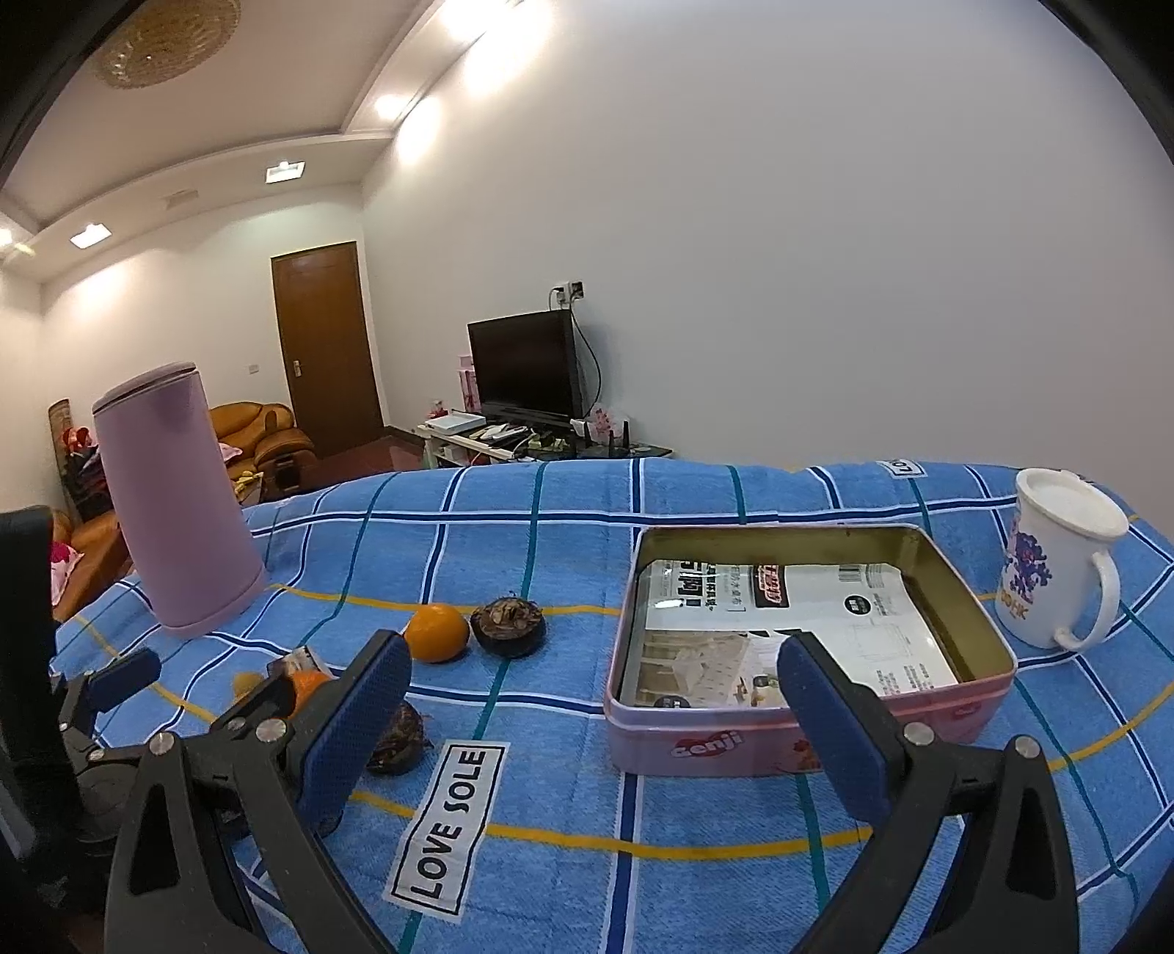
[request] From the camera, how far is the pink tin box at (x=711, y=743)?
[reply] 16.2 cm.
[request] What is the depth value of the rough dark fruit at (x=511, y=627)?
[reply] 25.8 cm.
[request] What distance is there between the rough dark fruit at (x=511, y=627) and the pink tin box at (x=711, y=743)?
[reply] 13.9 cm.
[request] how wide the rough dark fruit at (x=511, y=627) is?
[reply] 4.2 cm.
